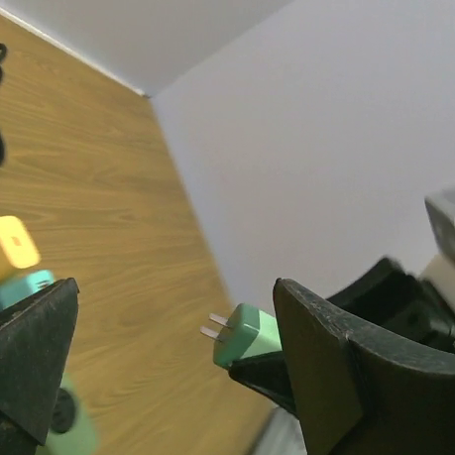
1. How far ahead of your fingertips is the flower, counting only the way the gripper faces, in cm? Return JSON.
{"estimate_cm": null}
2. From the tips of the fingers, how far forward along the approach axis is the held plug, in cm? Return JSON.
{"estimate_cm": 2.5}
